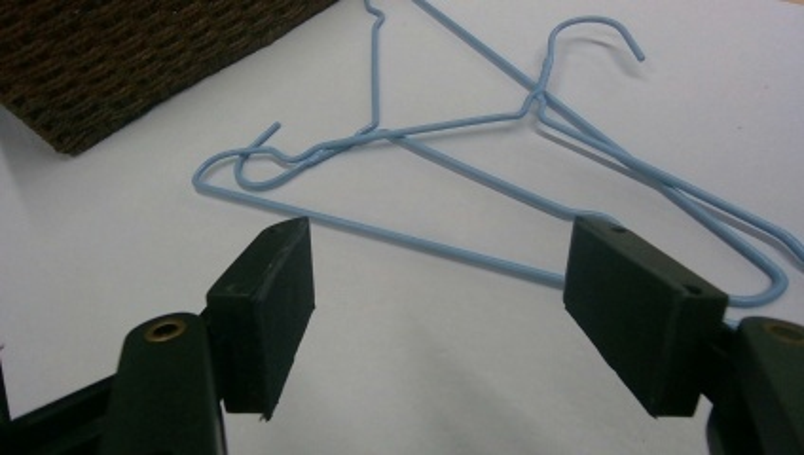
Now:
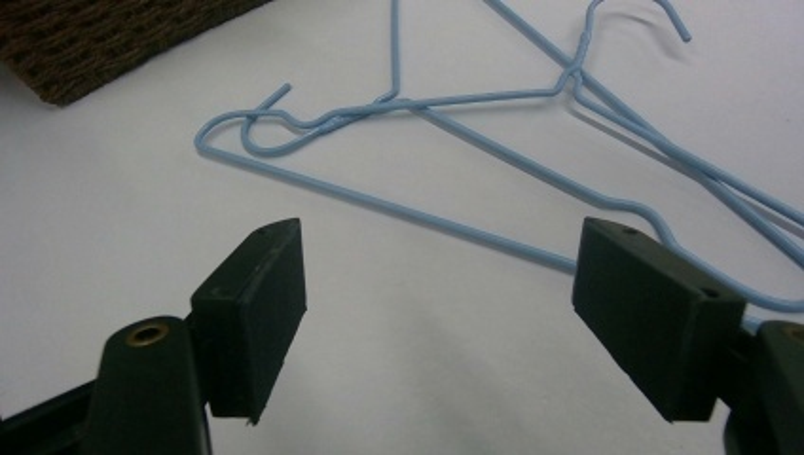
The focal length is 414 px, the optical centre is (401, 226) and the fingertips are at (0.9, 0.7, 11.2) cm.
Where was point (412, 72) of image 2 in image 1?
[390, 105]
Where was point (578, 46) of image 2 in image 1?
[541, 70]
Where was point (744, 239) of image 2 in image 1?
[701, 241]
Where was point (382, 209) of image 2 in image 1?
[365, 233]
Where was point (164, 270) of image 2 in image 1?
[164, 297]
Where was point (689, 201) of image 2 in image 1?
[649, 209]
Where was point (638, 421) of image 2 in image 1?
[619, 425]
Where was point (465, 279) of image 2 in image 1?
[447, 295]
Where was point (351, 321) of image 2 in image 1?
[346, 337]
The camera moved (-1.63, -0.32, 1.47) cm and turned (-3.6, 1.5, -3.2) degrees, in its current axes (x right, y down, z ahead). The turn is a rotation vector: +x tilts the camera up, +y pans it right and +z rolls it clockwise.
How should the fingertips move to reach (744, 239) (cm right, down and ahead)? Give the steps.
Same point in image 1: (701, 241)
Lens distortion: small
Without the rotation = (701, 241) rotated by (3.6, -1.5, 3.2) degrees = (684, 231)
Disparity in x = 684 - 744 = -60 px
Pixels from centre = 684 - 401 = 283 px
Depth = (focal length * move right - pixels from centre * move ahead) / disparity = (414 * (-1.63) - 283 * 1.47) / (-60) = (-674.82 - 416.01) / (-60) = -1090.83 / (-60) = 18.2 cm
Right of the camera: about 15.3 cm
Down from the camera: about 0.6 cm
Offset = (right, down, depth) - fingertips = (15.3, 0.6, 18.2) - (0.9, 0.7, 11.2) = (14.4, -0.1, 7.0) cm
Between the fingers? no
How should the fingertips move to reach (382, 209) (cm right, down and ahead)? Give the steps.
Same point in image 1: (365, 233)
Lens distortion: small
Without the rotation = (365, 233) rotated by (3.6, -1.5, 3.2) degrees = (354, 205)
Disparity in x = 354 - 382 = -28 px
Pixels from centre = 354 - 401 = -47 px
Depth = (focal length * move right - pixels from centre * move ahead) / disparity = (414 * (-1.63) - (-47) * 1.47) / (-28) = (-674.82 - (-69.09)) / (-28) = -605.73 / (-28) = 21.6 cm
Right of the camera = (x - centre x) * depth / focal length = (382 - 401) * 21.6 / 414 = -1.0 cm
Down from the camera = (y - centre y) * depth / focal length = (209 - 226) * 21.6 / 414 = -0.9 cm
Offset = (right, down, depth) - fingertips = (-1.0, -0.9, 21.6) - (0.9, 0.7, 11.2) = (-1.9, -1.6, 10.4) cm
Between the fingers? no
